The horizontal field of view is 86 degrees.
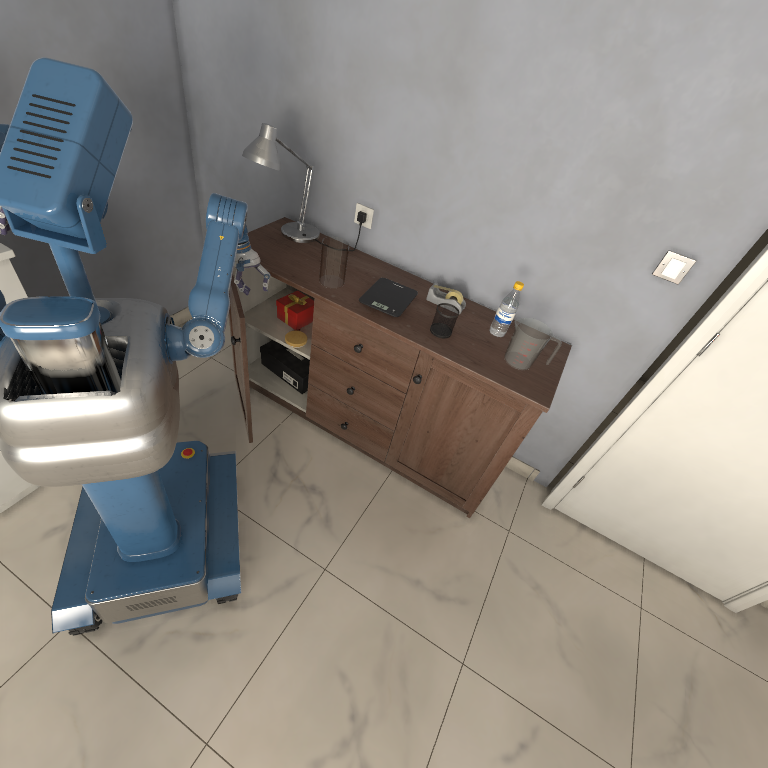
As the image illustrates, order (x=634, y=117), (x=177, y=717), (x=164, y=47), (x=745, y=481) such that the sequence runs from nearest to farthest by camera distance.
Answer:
(x=634, y=117)
(x=177, y=717)
(x=745, y=481)
(x=164, y=47)

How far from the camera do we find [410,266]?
5.829 feet

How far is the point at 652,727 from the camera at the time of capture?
4.743 ft

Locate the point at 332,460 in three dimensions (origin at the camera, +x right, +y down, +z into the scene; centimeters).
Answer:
(-24.8, 36.8, 198.5)

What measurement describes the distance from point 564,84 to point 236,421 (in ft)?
6.051

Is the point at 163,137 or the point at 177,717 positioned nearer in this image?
the point at 177,717

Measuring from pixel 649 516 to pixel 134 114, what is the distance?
274.6cm

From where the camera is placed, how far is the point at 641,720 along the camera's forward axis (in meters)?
1.455

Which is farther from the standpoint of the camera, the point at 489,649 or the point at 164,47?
the point at 164,47

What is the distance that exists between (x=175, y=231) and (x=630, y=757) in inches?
113.90

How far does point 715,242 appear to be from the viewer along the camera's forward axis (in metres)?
1.228

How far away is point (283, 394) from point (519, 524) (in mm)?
1306

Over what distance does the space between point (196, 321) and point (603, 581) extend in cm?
191.1

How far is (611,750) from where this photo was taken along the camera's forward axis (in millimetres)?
1378

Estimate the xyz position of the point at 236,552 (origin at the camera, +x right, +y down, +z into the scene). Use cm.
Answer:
(-50.4, 57.6, 141.1)

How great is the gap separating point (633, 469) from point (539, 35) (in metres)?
1.536

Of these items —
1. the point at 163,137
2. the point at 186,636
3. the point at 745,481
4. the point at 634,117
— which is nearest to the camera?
the point at 634,117

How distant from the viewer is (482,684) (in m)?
1.445

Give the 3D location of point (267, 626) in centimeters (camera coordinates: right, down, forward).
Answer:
(-41.0, 85.3, 145.1)

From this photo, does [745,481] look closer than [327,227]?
Yes

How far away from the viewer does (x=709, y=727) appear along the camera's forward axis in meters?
1.477

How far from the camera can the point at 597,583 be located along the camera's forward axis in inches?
70.33

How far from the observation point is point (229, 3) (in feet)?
5.030
